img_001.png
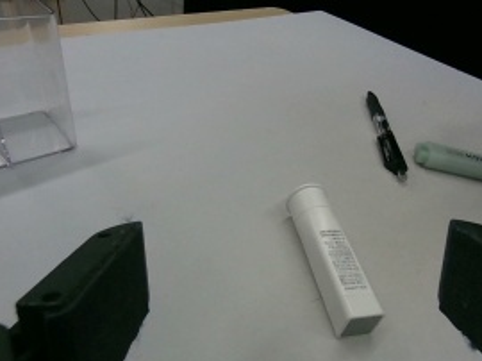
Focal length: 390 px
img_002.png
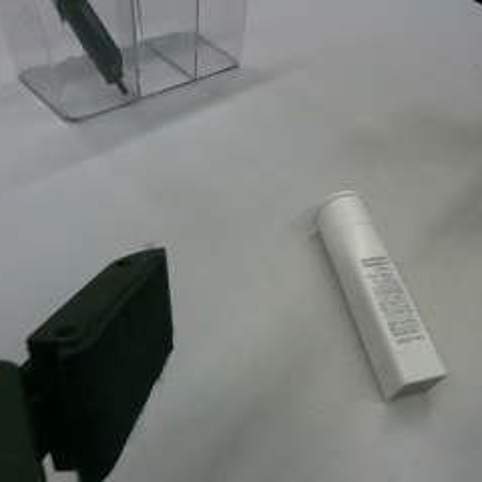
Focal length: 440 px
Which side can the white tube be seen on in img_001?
Right.
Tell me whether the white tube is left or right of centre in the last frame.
Right.
